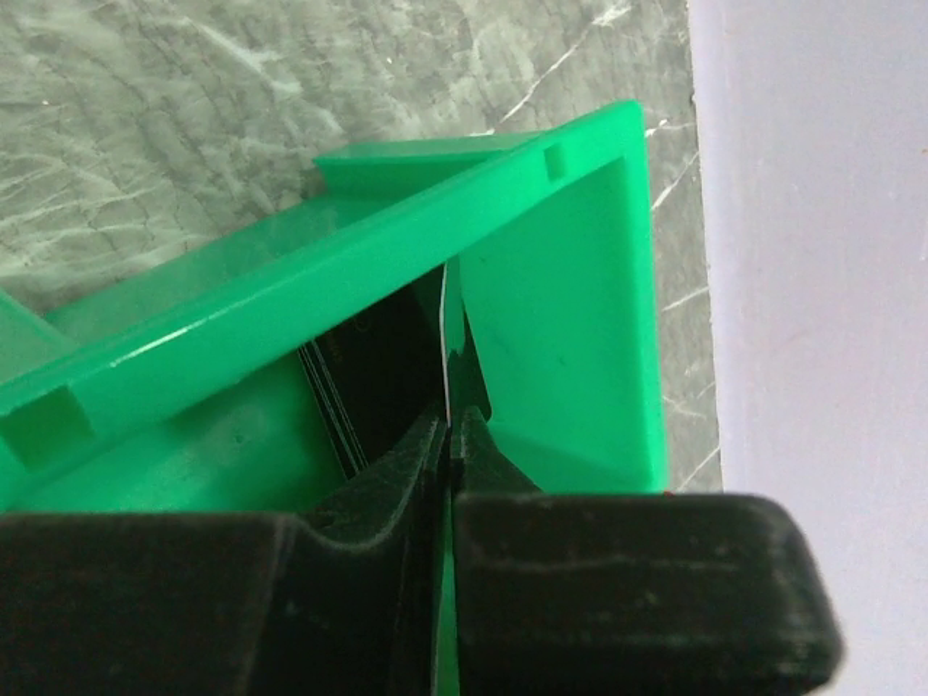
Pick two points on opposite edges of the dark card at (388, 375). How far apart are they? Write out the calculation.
Real span: about 4.0 cm
Edges: (322, 414), (438, 347)
Span in pixels = sqrt((438 - 322)^2 + (414 - 347)^2) = 134 px
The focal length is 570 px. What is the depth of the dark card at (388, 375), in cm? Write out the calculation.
Distance from the camera = focal length * real span / span in pixels = 570 * 4.0 / 134 = 17.0 cm
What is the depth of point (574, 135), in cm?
11.2
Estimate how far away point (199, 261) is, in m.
0.127
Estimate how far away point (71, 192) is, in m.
0.119
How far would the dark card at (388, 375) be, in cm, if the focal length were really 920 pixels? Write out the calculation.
Distance from the camera = focal length * real span / span in pixels = 920 * 4.0 / 134 = 27.5 cm
